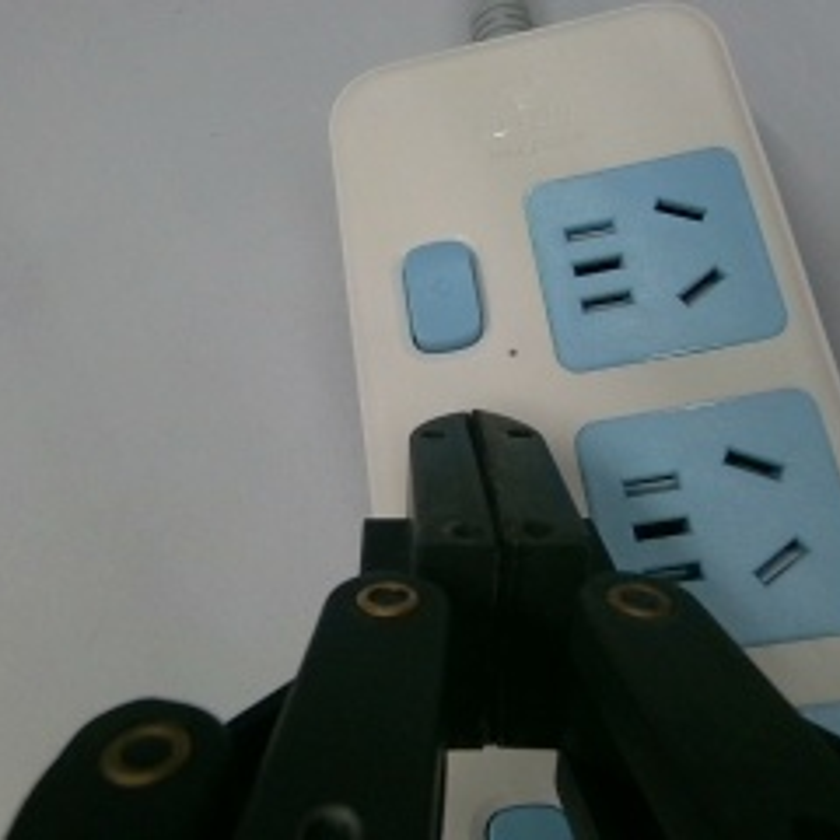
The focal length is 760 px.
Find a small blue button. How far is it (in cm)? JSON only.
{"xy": [439, 274], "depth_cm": 12.3}
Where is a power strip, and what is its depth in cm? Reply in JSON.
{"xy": [579, 288], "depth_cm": 11.9}
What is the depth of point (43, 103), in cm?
19.2
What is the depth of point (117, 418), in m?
0.161
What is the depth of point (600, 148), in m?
0.126
